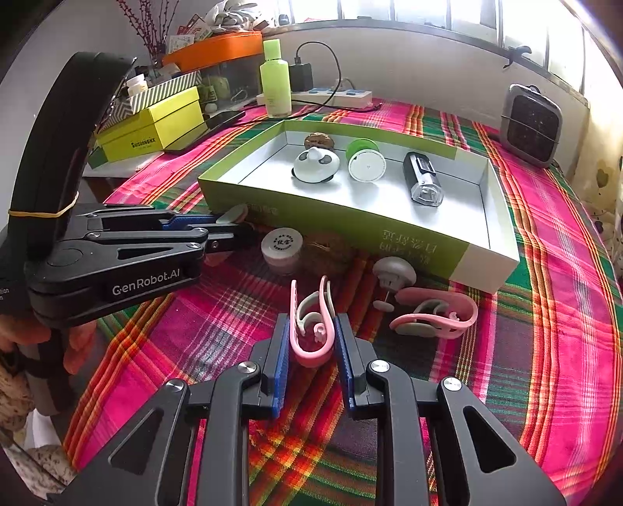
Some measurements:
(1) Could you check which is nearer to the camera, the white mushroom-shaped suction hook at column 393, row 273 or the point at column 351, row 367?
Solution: point at column 351, row 367
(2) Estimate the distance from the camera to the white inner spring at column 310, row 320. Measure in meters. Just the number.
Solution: 0.118
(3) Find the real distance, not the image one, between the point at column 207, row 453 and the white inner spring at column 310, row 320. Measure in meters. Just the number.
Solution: 0.084
